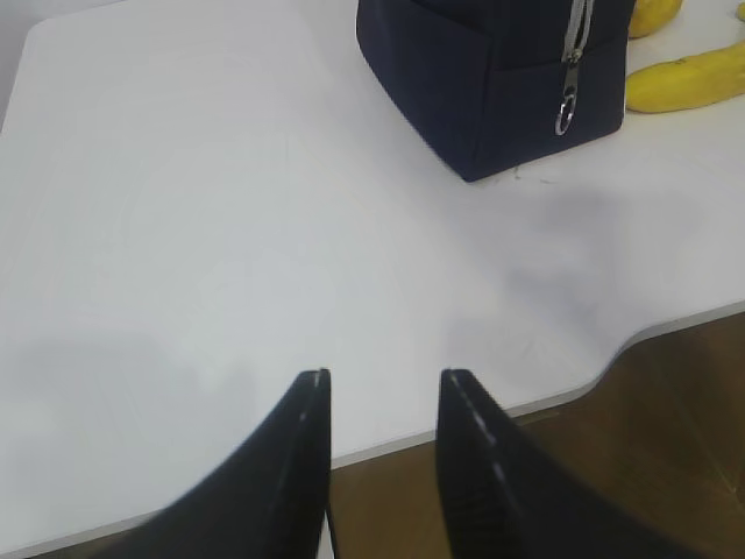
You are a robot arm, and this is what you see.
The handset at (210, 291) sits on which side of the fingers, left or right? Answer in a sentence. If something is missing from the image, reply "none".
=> none
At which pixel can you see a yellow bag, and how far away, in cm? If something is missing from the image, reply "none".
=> none
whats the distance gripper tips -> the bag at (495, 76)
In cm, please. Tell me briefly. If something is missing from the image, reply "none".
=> approx 28.5 cm
